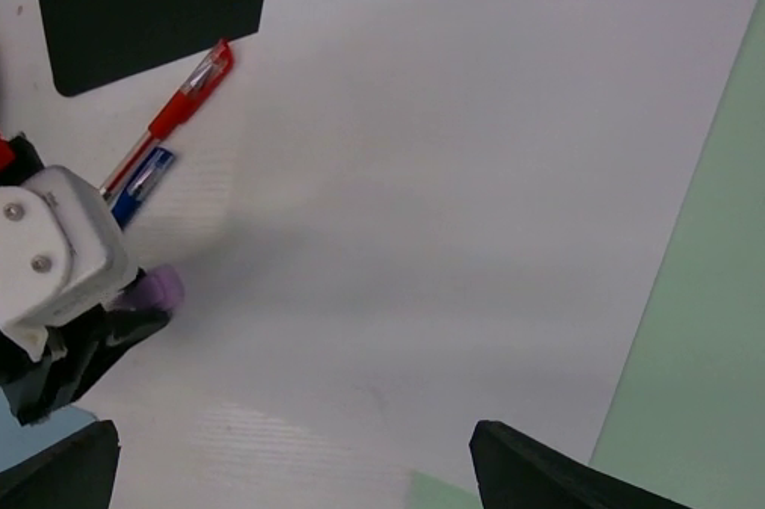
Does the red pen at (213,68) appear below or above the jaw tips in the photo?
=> Above.
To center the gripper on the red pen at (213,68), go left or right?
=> Left.
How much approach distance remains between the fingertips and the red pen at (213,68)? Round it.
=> 25 cm.
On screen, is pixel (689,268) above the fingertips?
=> Yes.
